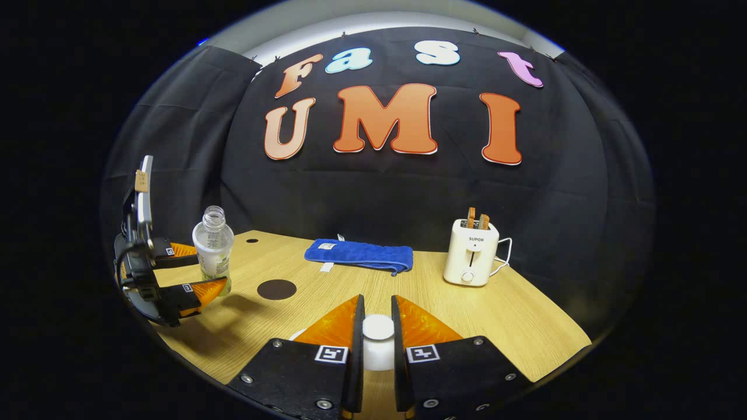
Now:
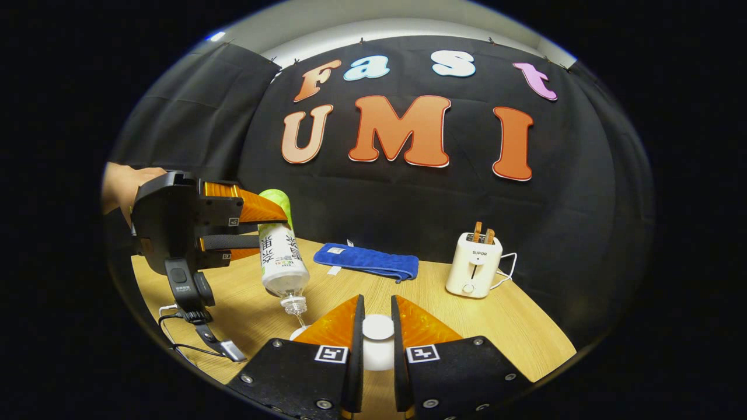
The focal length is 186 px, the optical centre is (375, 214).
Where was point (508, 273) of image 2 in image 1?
[504, 259]
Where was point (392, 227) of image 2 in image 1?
[383, 218]
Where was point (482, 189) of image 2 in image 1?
[472, 175]
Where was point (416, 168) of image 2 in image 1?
[404, 156]
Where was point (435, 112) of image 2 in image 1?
[421, 100]
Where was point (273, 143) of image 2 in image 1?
[255, 140]
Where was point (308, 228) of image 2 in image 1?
[297, 225]
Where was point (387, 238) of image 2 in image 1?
[379, 230]
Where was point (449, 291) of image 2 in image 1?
[448, 280]
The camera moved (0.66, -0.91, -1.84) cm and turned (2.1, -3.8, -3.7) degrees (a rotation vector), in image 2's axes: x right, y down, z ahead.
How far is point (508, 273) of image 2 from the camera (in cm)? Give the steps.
Same point in image 1: (504, 259)
Lens distortion: too large to triangulate
Depth by eye: about 46.2 cm
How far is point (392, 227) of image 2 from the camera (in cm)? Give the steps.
Same point in image 1: (383, 218)
Lens distortion: small
Corrected for the turn = (383, 218) rotated by (-2.1, 3.8, 3.7) degrees = (395, 226)
Shift in x = 395 - 392 = 3 px, too small to triangulate
Depth by eye: about 61.0 cm
